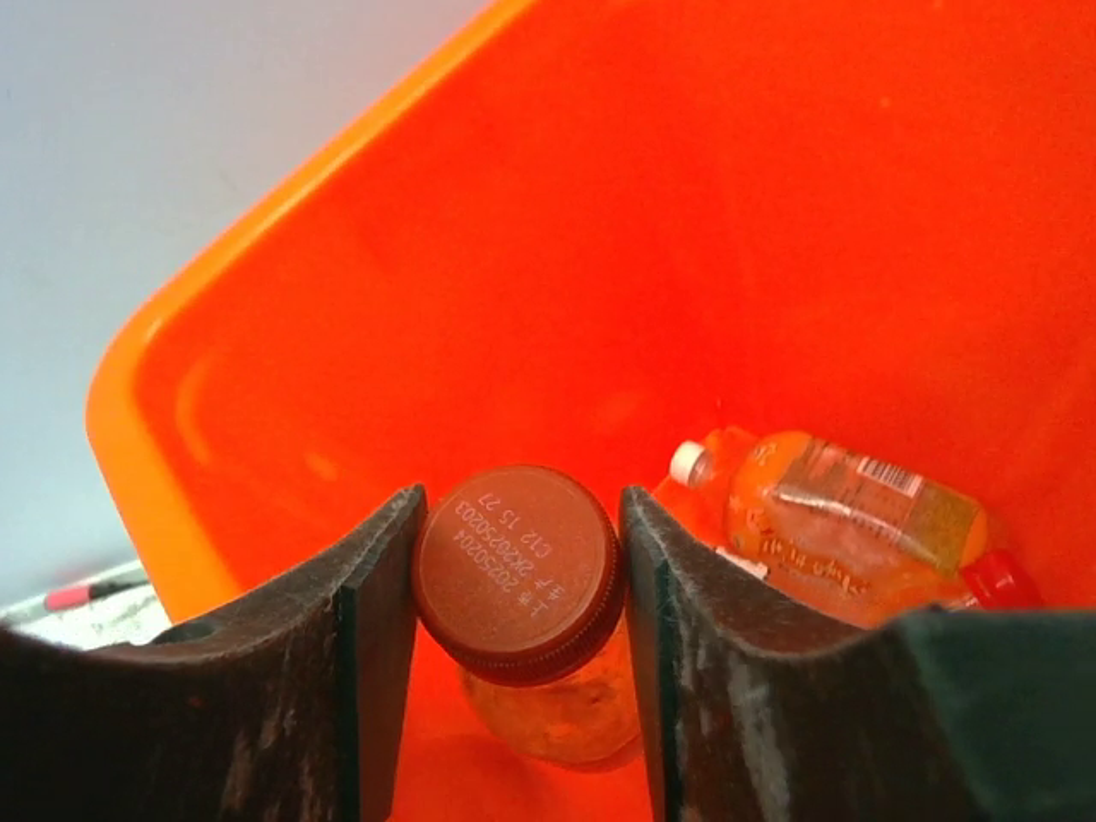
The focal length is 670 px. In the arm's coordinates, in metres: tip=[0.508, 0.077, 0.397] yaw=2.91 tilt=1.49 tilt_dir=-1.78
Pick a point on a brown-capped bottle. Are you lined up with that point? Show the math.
Brown-capped bottle: at (518, 571)
Spot straight below the gripper: (527, 503)
Offset right in the image ≈ 0.006 m
Offset up in the image ≈ -0.024 m
Image right, in the arm's axes = (cos(yaw), sin(yaw)) = (cos(2.91), sin(2.91)) = (-0.973, 0.230)
Image up, in the arm's axes = (-sin(yaw), cos(yaw)) = (-0.230, -0.973)
Move = offset right × image right + offset up × image up = 0.006 × (-0.973, 0.230) + (-0.024) × (-0.230, -0.973) = (0.000, 0.025) m
Goal = tip + move = (0.508, 0.077) + (0.000, 0.025) = (0.508, 0.102) m
Length of the move = √(0.000² + 0.025²) = 0.025 m
Lined up (within 0.02 m)? 0.025 ≥ 0.02, so no
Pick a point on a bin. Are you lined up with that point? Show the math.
Bin: at (771, 225)
Spot straight below the gripper: (527, 503)
Offset right in the image ≈ 0.083 m
Offset up in the image ≈ 0.198 m
Image right, in the arm's axes = (cos(yaw), sin(yaw)) = (cos(2.91), sin(2.91)) = (-0.973, 0.230)
Image up, in the arm's axes = (-sin(yaw), cos(yaw)) = (-0.230, -0.973)
Move = offset right × image right + offset up × image up = 0.083 × (-0.973, 0.230) + 0.198 × (-0.230, -0.973) = (-0.126, -0.174) m
Goal = tip + move = (0.508, 0.077) + (-0.126, -0.174) = (0.382, -0.097) m
Length of the move = √((-0.126)² + (-0.174)²) = 0.215 m
Lined up (within 0.02 m)? 0.215 ≥ 0.02, so no
